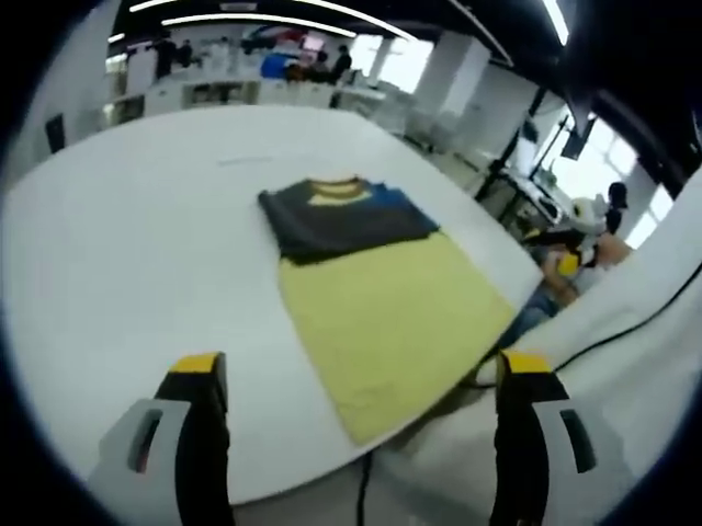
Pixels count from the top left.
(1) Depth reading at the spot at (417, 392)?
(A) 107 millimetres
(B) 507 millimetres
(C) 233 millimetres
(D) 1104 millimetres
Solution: C
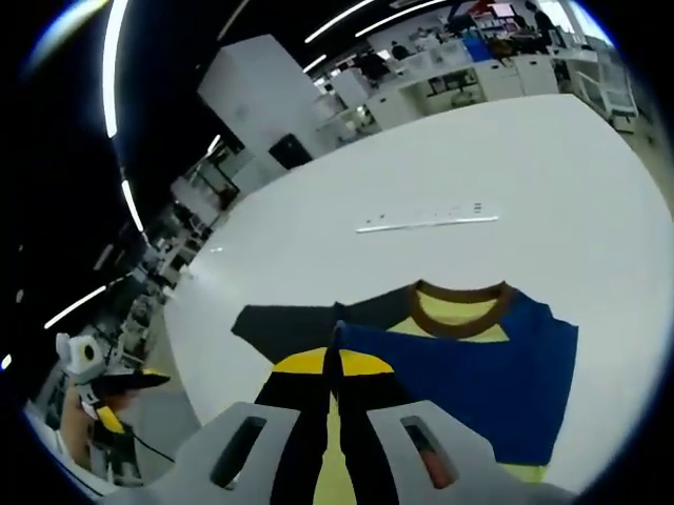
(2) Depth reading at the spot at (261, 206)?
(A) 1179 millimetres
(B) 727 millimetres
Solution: A
